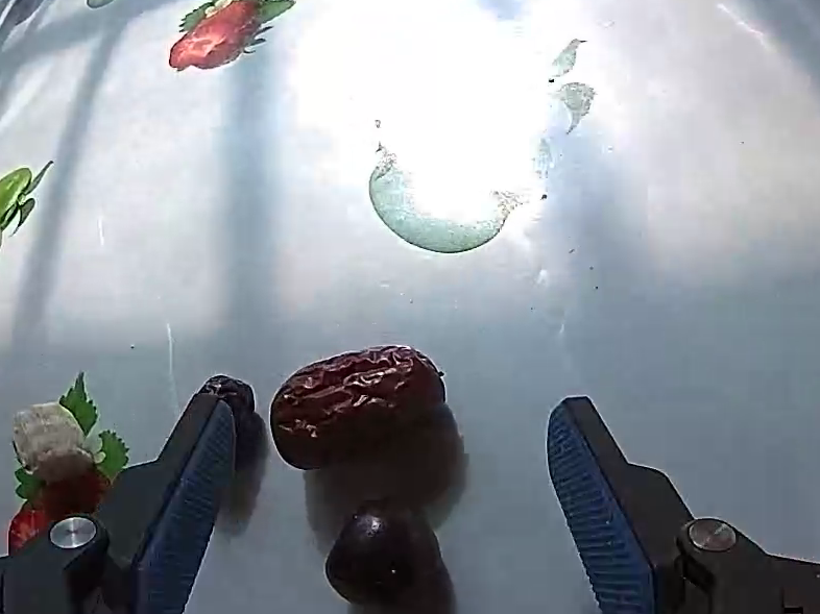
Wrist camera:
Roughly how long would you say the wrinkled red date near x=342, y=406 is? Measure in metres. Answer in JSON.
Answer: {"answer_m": 0.044}
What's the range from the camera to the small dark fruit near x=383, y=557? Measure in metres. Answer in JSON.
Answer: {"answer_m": 0.129}
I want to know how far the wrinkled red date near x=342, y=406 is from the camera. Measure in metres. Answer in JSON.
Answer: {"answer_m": 0.148}
